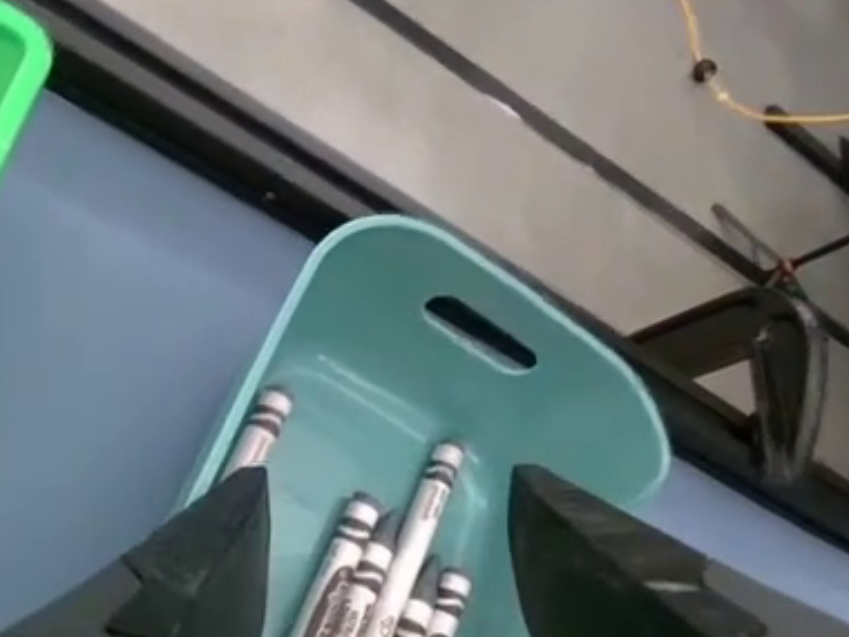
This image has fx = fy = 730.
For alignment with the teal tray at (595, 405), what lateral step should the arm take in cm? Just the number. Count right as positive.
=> 5.7
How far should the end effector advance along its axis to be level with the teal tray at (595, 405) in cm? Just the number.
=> 7.3
